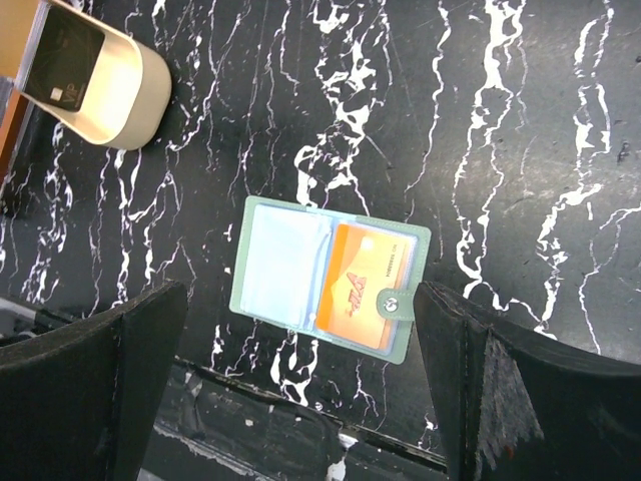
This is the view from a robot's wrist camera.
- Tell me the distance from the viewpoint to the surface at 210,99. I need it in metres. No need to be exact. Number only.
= 0.36
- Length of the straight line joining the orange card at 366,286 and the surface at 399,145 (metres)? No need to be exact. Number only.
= 0.11
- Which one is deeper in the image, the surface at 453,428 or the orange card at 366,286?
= orange card at 366,286
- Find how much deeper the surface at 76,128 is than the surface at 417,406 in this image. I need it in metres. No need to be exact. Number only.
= 0.08
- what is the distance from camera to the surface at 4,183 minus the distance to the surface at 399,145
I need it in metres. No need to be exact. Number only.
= 0.19
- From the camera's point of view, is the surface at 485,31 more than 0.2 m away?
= yes
